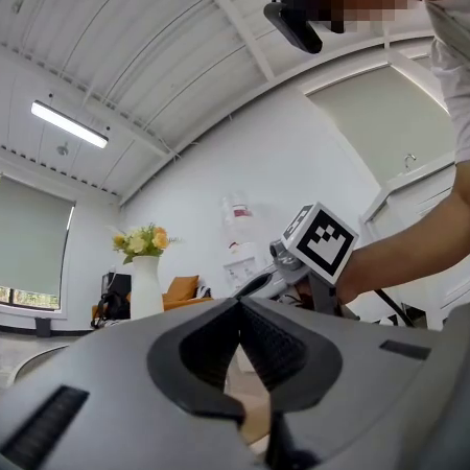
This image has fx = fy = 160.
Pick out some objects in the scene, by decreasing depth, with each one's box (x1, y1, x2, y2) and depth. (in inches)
- black backpack: [91, 291, 131, 328], 56.3 in
- yellow flower bouquet: [113, 224, 179, 264], 16.3 in
- white vase: [131, 256, 164, 320], 14.0 in

